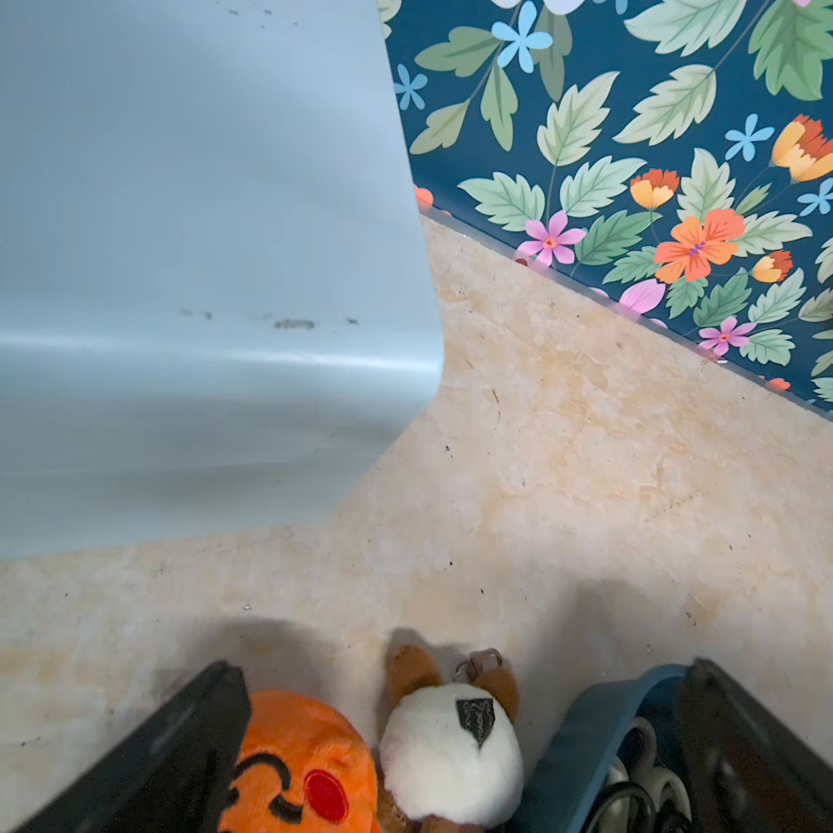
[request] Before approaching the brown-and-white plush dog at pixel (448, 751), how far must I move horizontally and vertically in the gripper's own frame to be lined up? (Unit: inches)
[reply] Left by 0.4 inches, down by 5.1 inches
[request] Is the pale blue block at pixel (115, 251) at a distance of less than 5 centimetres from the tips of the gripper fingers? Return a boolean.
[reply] False
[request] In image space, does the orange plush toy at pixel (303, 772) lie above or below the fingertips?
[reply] Below
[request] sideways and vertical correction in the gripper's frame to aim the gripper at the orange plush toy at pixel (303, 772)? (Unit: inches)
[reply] Left by 2.4 inches, down by 3.7 inches
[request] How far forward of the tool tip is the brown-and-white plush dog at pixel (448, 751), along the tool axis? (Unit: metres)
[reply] 0.061 metres
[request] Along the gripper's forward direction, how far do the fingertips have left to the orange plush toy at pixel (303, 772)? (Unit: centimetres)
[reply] 3.4 centimetres
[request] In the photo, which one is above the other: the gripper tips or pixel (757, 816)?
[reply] The gripper tips
